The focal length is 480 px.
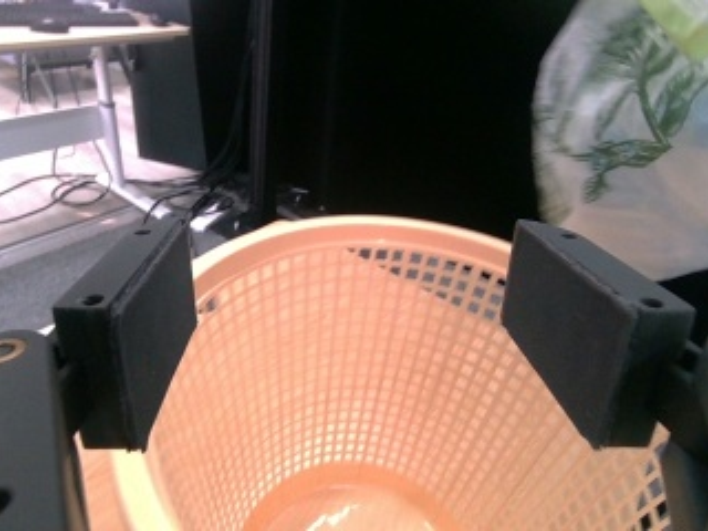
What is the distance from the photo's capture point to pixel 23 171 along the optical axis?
2.07m

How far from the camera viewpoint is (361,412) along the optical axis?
13.58 inches

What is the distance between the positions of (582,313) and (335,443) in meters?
0.29

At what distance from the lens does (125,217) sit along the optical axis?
6.162 feet

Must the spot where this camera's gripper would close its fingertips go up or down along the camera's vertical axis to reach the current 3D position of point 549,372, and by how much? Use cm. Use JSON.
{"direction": "down", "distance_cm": 2.6}

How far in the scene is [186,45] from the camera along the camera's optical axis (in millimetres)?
1657

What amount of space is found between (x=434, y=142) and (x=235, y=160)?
2.945ft

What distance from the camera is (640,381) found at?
7.9 centimetres

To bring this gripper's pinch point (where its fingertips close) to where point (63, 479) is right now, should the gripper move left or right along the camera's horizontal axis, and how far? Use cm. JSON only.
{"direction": "left", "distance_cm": 3.0}

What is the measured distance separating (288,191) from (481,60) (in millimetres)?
887

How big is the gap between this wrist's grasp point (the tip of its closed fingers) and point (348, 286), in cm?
20.9

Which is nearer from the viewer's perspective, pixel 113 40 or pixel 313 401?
pixel 313 401

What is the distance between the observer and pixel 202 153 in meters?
1.90

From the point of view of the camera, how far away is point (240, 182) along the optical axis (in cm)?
200.4

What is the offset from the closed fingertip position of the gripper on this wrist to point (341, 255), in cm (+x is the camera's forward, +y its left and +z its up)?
(19.7, 0.6, 0.2)

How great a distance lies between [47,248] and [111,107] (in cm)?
61.7

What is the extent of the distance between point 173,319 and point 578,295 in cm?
7.9

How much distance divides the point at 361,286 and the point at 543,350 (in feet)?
0.72

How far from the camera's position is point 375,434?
0.35 m

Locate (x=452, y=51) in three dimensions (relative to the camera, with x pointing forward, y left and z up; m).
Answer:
(1.275, -0.256, 0.560)

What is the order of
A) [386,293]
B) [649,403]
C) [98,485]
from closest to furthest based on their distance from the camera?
[649,403] → [386,293] → [98,485]

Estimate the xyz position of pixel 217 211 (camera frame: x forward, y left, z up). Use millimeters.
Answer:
(1948, 563, 223)

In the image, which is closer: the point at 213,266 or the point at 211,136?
the point at 213,266

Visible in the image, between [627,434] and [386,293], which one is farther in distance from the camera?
[386,293]

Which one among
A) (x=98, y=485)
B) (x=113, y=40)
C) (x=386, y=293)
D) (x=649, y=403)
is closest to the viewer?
(x=649, y=403)

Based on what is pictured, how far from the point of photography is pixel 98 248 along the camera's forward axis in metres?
1.72

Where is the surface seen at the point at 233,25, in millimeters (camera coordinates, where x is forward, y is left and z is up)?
(1639, 421, 835)
